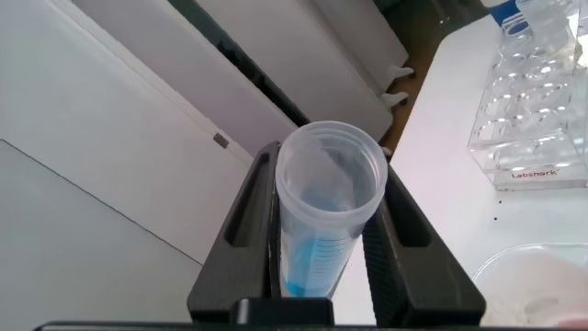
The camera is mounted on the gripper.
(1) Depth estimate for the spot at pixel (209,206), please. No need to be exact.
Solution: It's about 36 in away.
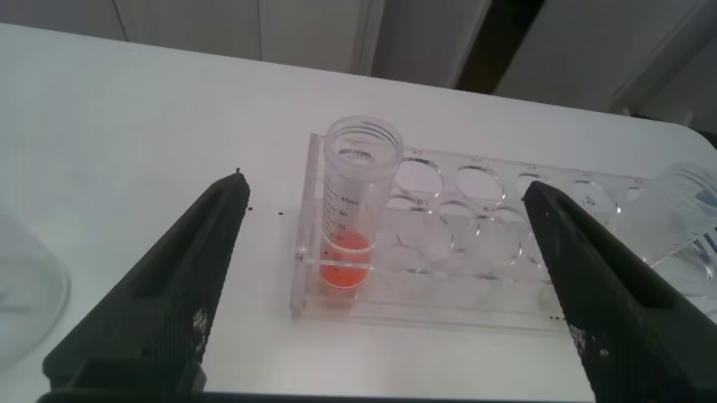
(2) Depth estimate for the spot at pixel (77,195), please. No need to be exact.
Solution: It's about 9 in away.
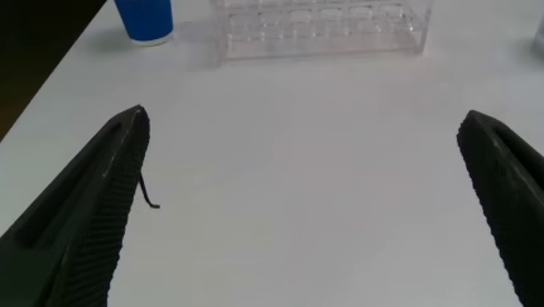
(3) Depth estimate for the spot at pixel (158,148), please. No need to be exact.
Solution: It's about 14 in away.
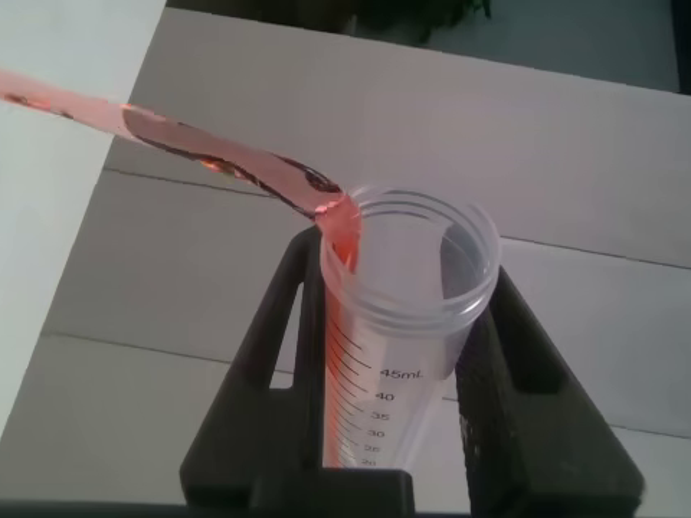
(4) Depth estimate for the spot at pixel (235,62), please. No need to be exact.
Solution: It's about 44 in away.
